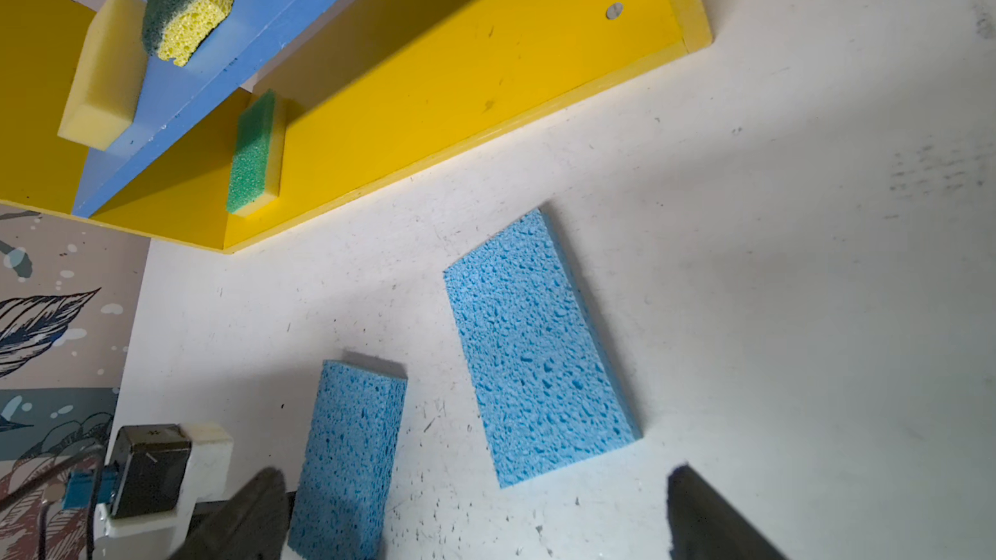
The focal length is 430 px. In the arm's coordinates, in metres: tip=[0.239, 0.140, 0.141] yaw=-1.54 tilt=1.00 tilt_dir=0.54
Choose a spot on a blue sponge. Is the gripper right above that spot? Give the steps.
Blue sponge: at (557, 417)
Going straight down, the gripper lands at: (652, 449)
Offset right in the image ≈ -0.039 m
Offset up in the image ≈ 0.013 m
Image right, in the arm's axes = (cos(yaw), sin(yaw)) = (cos(-1.54), sin(-1.54)) = (0.031, -1.000)
Image up, in the arm's axes = (-sin(yaw), cos(yaw)) = (1.000, 0.031)
Move = offset right × image right + offset up × image up = -0.039 × (0.031, -1.000) + 0.013 × (1.000, 0.031) = (0.012, 0.039) m
Goal = tip + move = (0.239, 0.140) + (0.012, 0.039) = (0.251, 0.179) m
Length of the move = √(0.012² + 0.039²) = 0.041 m
Lined up (within 0.02 m)? 0.041 ≥ 0.02, so no
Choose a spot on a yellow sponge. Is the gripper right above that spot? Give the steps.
Yellow sponge: at (99, 112)
Going straight down, the gripper lands at: (652, 449)
Offset right in the image ≈ -0.305 m
Offset up in the image ≈ 0.205 m
Image right, in the arm's axes = (cos(yaw), sin(yaw)) = (cos(-1.54), sin(-1.54)) = (0.031, -1.000)
Image up, in the arm's axes = (-sin(yaw), cos(yaw)) = (1.000, 0.031)
Move = offset right × image right + offset up × image up = -0.305 × (0.031, -1.000) + 0.205 × (1.000, 0.031) = (0.196, 0.311) m
Goal = tip + move = (0.239, 0.140) + (0.196, 0.311) = (0.435, 0.451) m
Length of the move = √(0.196² + 0.311²) = 0.368 m
Lined up (within 0.02 m)? 0.368 ≥ 0.02, so no
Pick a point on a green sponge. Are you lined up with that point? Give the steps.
Green sponge: at (262, 122)
Going straight down, the gripper lands at: (652, 449)
Offset right in the image ≈ -0.339 m
Offset up in the image ≈ 0.281 m
Image right, in the arm's axes = (cos(yaw), sin(yaw)) = (cos(-1.54), sin(-1.54)) = (0.031, -1.000)
Image up, in the arm's axes = (-sin(yaw), cos(yaw)) = (1.000, 0.031)
Move = offset right × image right + offset up × image up = -0.339 × (0.031, -1.000) + 0.281 × (1.000, 0.031) = (0.270, 0.348) m
Goal = tip + move = (0.239, 0.140) + (0.270, 0.348) = (0.509, 0.488) m
Length of the move = √(0.270² + 0.348²) = 0.440 m
Lined up (within 0.02 m)? 0.440 ≥ 0.02, so no
